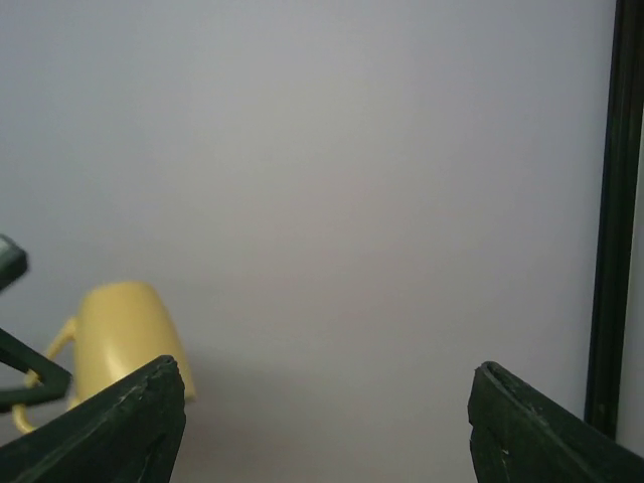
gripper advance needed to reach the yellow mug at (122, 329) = 15.2 centimetres
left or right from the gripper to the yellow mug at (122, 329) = left
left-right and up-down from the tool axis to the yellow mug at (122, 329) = left 15.0 centimetres, down 11.8 centimetres
